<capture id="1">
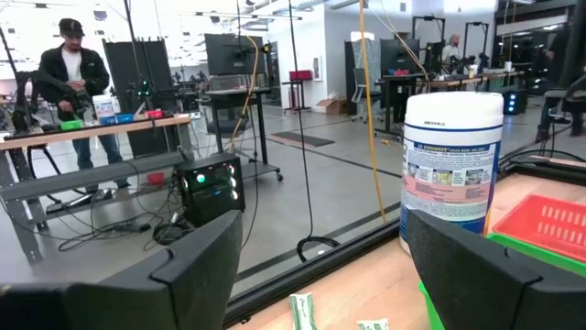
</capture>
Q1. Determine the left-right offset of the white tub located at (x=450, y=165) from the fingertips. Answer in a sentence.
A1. I'd say 0.155 metres right.

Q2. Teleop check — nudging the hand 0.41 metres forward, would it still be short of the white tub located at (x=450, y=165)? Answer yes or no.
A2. No

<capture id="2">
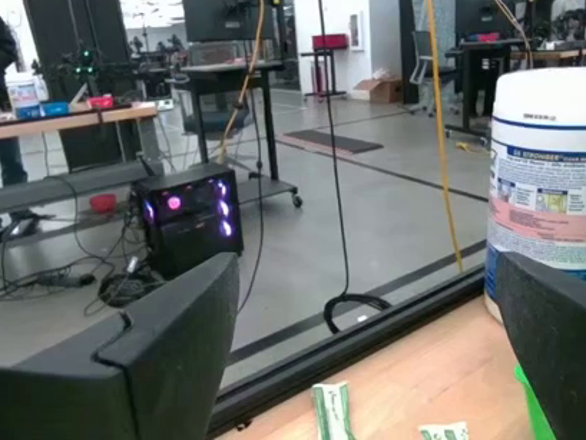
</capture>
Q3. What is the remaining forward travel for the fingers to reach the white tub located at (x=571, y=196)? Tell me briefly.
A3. Roughly 0.199 metres ahead of the tips.

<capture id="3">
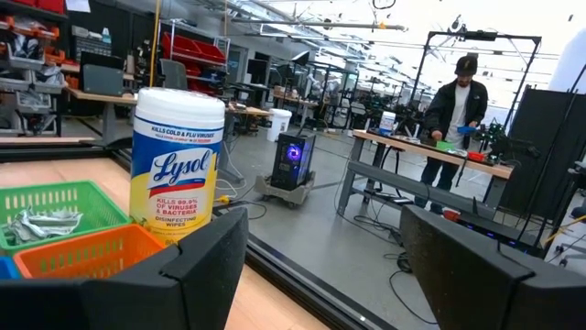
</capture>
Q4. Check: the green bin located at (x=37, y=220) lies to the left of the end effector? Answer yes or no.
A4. Yes

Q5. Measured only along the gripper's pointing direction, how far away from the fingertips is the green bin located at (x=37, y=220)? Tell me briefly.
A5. 0.217 metres or so.

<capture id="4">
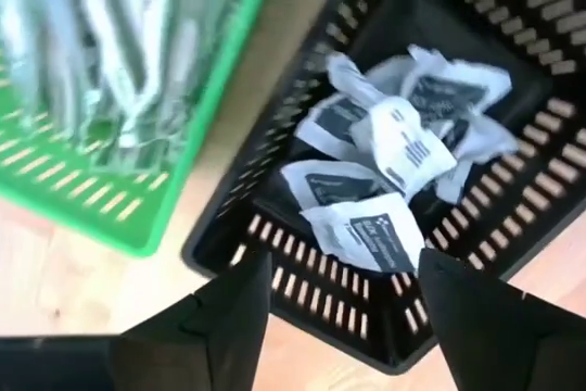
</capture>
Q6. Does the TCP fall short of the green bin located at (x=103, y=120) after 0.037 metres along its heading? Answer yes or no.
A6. Yes

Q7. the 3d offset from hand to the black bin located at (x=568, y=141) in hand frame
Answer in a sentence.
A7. 0.089 metres right, 0.031 metres up and 0.037 metres forward to get there.

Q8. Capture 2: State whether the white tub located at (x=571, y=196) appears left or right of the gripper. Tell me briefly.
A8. right

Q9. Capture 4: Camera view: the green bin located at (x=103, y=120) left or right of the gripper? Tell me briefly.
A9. Left, no doubt.

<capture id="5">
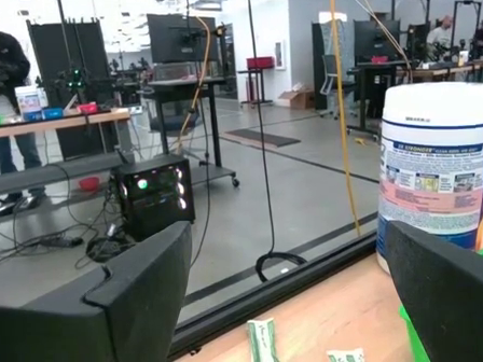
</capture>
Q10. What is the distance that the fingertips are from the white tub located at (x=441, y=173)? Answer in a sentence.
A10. I'd put it at 0.261 metres.

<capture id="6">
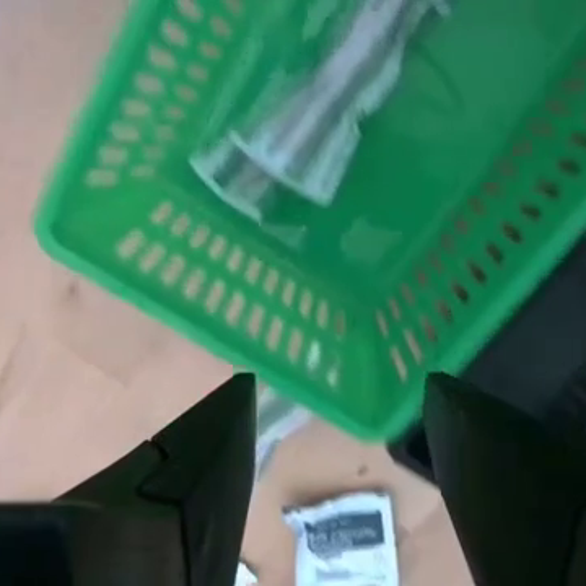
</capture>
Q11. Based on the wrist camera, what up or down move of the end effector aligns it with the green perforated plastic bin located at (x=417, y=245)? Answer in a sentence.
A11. That's 0.011 metres up, gripper frame.

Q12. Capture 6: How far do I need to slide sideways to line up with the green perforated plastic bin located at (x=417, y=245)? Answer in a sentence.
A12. It comes to 0.034 metres right.

